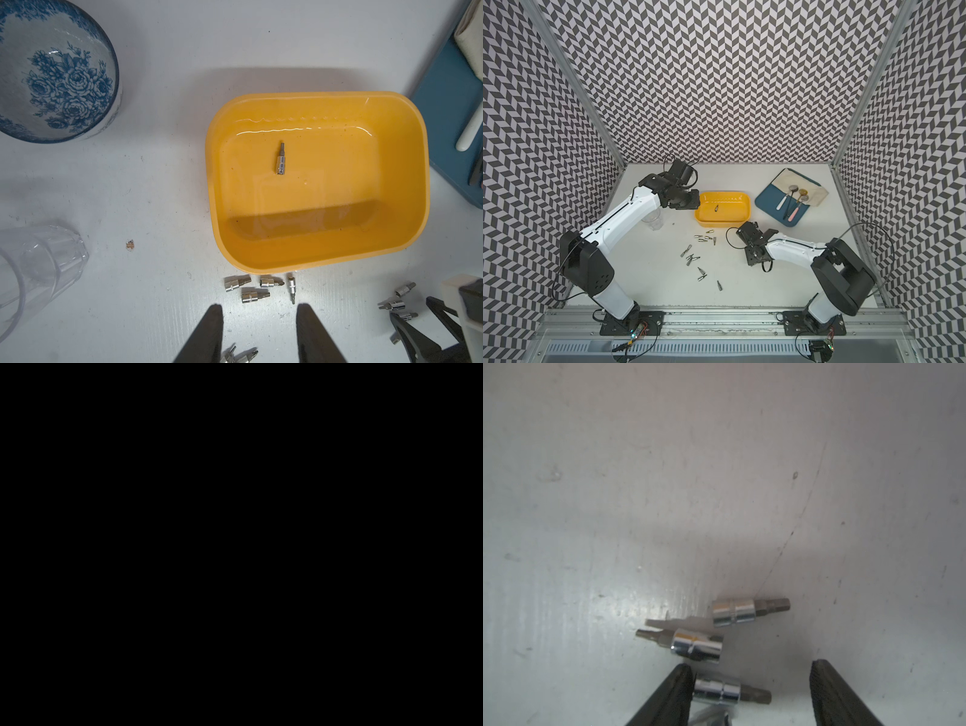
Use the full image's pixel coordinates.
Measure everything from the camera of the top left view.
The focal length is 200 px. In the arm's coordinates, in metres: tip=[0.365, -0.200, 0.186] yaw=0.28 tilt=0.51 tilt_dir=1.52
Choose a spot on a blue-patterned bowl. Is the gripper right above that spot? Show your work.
Blue-patterned bowl: pixel (35, 72)
Going straight down, the gripper lands at: (222, 245)
Error right in the image ≈ -0.181 m
Error up in the image ≈ 0.161 m
Image right, in the arm's axes = (cos(yaw), sin(yaw)) = (cos(0.28), sin(0.28)) = (0.961, 0.276)
Image up, in the arm's axes = (-sin(yaw), cos(yaw)) = (-0.276, 0.961)
Move = error right × image right + error up × image up = -0.181 × (0.961, 0.276) + 0.161 × (-0.276, 0.961) = (-0.218, 0.105) m
Goal = tip + move = (0.365, -0.200) + (-0.218, 0.105) = (0.147, -0.095) m
Length of the move = √((-0.218)² + 0.105²) = 0.242 m
Lined up (within 0.02 m)? 0.242 ≥ 0.02, so no
